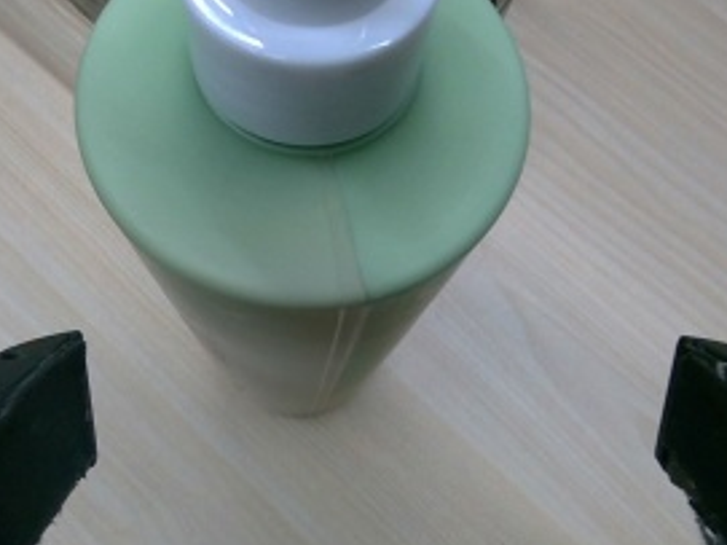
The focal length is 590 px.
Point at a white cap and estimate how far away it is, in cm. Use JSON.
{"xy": [304, 57], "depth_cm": 7.4}
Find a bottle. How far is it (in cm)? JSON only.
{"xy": [304, 122], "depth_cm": 8.6}
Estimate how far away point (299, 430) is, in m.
0.26
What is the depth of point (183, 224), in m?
0.09
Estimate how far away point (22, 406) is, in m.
0.07
